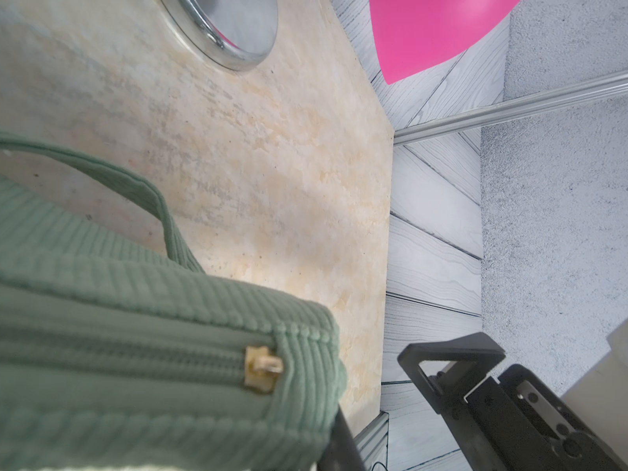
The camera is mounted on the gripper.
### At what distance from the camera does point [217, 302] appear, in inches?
Maybe 2.5 in.

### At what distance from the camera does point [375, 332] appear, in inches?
Maybe 23.5 in.

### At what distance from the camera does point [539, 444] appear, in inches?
Maybe 6.0 in.

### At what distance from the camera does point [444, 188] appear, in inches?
Maybe 26.7 in.

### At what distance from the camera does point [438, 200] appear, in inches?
Maybe 26.8 in.

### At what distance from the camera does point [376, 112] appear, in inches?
Maybe 24.8 in.

